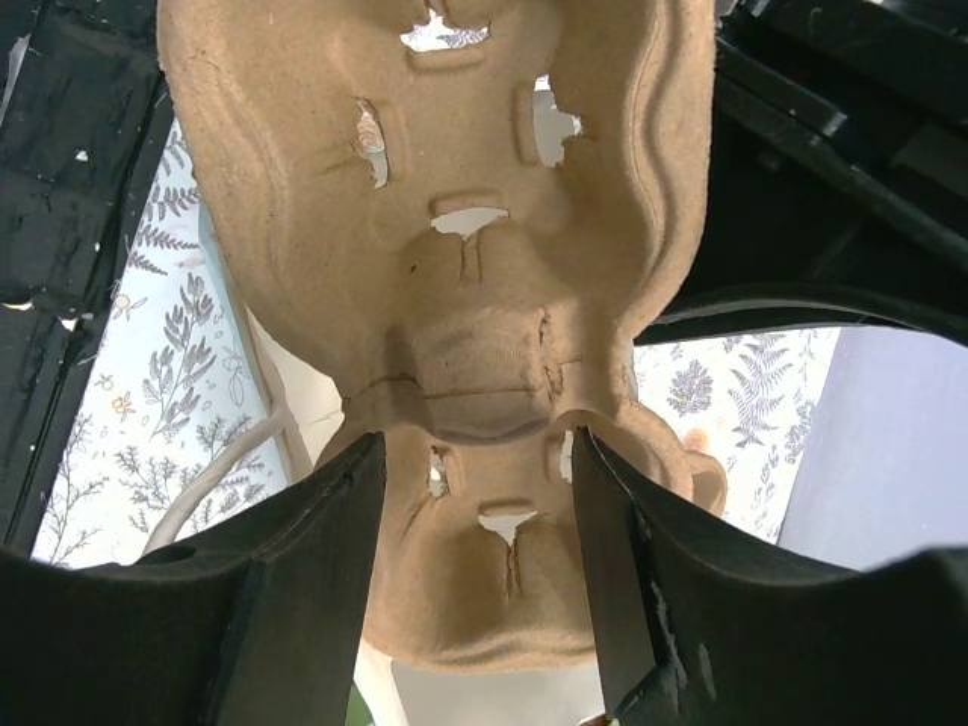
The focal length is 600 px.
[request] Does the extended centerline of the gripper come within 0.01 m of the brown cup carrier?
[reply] nope
